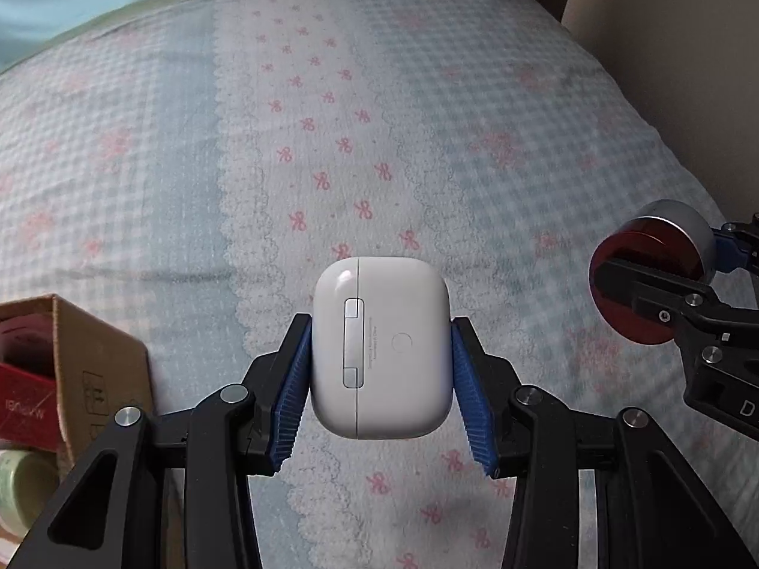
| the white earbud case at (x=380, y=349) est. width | 1.5 inches |
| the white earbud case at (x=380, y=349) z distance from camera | 3.7 inches |
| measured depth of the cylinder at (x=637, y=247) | 4.7 inches |
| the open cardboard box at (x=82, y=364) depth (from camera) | 4.9 inches |
